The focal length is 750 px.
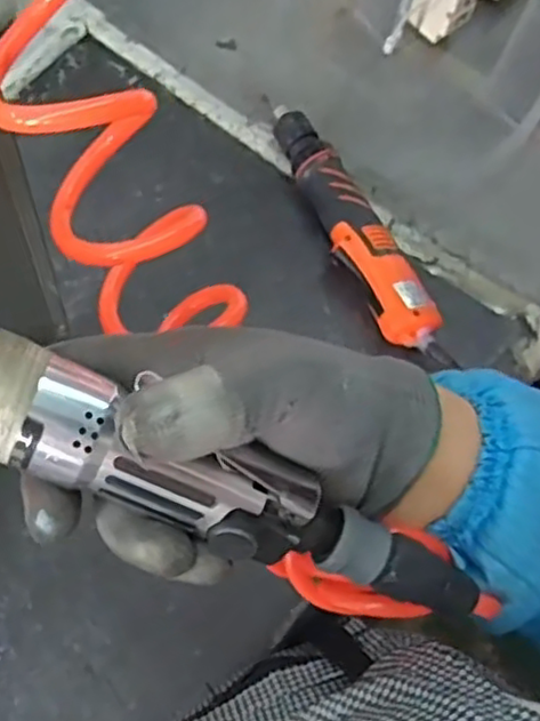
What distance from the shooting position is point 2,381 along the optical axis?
23.2cm

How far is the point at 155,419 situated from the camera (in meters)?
0.213

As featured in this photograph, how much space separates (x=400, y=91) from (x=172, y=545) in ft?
2.103

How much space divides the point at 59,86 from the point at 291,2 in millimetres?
257

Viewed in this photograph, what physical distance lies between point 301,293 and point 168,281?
12.0 centimetres

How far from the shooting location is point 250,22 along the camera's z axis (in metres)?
0.784

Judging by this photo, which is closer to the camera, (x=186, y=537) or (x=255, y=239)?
(x=186, y=537)

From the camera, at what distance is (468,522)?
0.320m

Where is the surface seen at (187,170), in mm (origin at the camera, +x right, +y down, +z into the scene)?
(-78, -174, 703)

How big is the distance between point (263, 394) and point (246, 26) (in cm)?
64.4

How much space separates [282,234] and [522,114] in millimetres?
275

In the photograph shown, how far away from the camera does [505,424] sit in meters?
0.324

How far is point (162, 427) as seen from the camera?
0.214m

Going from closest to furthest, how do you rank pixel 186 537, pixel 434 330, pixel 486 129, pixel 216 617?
pixel 186 537
pixel 216 617
pixel 434 330
pixel 486 129

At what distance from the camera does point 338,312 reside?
667 mm

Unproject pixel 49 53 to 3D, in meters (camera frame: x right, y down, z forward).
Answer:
(-0.218, -0.300, 0.740)

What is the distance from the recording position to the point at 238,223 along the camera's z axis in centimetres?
69.4

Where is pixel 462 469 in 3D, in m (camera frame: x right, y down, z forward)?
(0.077, 0.045, 0.311)

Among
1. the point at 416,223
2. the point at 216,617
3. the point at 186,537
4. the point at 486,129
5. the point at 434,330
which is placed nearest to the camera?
the point at 186,537

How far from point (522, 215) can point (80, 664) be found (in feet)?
1.788

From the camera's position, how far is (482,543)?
0.312m

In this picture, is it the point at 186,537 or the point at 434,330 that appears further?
the point at 434,330

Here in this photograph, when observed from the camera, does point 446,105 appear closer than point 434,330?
No
